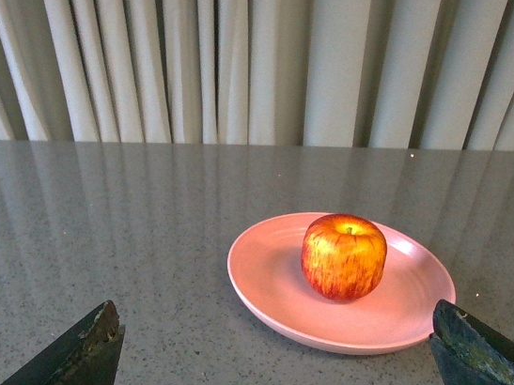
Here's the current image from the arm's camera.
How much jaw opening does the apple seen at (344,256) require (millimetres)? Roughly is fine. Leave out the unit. 68
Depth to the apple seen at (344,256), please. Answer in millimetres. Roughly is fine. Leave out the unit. 290
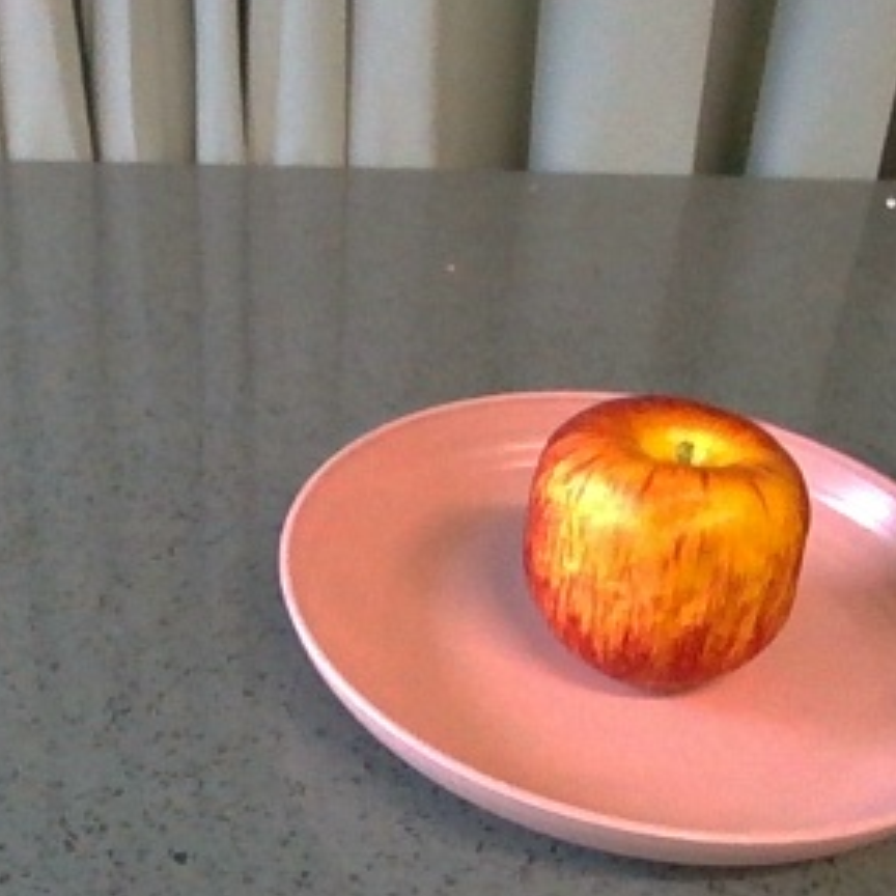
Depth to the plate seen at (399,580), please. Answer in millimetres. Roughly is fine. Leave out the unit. 360
